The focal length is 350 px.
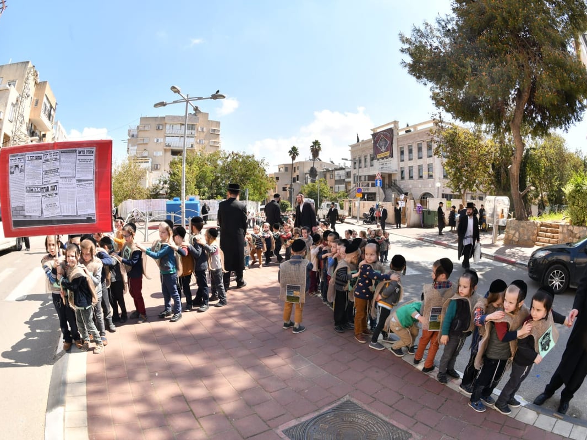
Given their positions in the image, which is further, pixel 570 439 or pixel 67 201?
pixel 67 201

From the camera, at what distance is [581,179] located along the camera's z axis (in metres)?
12.7

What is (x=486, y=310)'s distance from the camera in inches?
138

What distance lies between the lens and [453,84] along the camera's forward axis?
14.3m

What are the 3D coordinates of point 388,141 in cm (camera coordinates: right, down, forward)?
(1092, -907, 4061)

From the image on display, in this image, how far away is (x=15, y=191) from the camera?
451 centimetres

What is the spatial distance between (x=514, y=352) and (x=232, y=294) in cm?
508

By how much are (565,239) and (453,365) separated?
477 inches

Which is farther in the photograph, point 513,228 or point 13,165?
point 513,228

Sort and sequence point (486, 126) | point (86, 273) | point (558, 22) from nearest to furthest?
point (86, 273), point (558, 22), point (486, 126)

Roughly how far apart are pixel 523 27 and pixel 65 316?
16833 mm

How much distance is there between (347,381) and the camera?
3.94 m

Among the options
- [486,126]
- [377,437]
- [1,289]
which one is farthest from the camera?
[486,126]

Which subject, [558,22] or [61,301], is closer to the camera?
[61,301]

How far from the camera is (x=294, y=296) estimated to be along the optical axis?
4973mm

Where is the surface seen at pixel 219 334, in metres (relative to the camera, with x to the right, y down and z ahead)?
(-1.08, 1.67, 5.14)

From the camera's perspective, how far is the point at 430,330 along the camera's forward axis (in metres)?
4.00

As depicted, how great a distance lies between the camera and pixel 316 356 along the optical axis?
4510 millimetres

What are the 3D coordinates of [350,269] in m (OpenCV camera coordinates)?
(0.80, 0.70, 4.96)

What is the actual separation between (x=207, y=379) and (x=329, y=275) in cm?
268

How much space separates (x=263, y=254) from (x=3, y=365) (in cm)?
750

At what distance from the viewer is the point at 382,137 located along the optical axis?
4136 centimetres

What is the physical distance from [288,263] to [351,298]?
1049 millimetres
